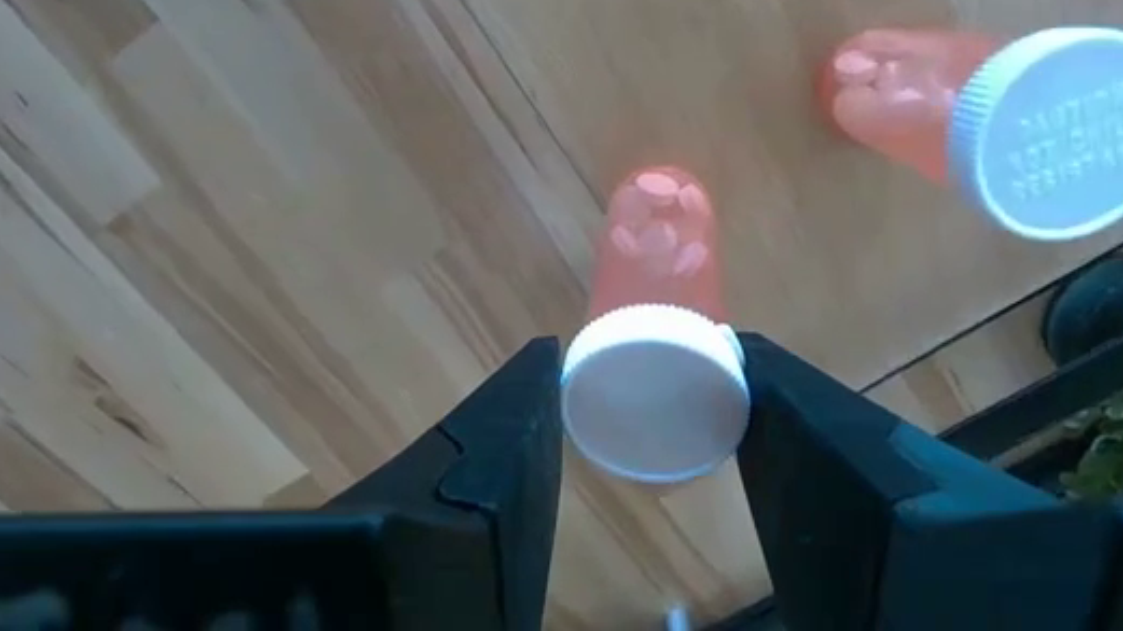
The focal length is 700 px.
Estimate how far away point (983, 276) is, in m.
0.160
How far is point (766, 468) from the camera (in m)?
0.088
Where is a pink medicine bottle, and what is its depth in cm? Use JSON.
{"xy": [652, 384], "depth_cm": 9.1}
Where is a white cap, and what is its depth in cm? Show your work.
Position in the image: (1070, 115)
Opposite edges: (1066, 29), (1066, 237)
Span in the image = 237 - 29 = 208 px
Actual span ~ 2.6 cm
Depth = focal length * actual span / span in the image = 700 * 2.6 / 208 = 8.8 cm
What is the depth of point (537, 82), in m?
0.140
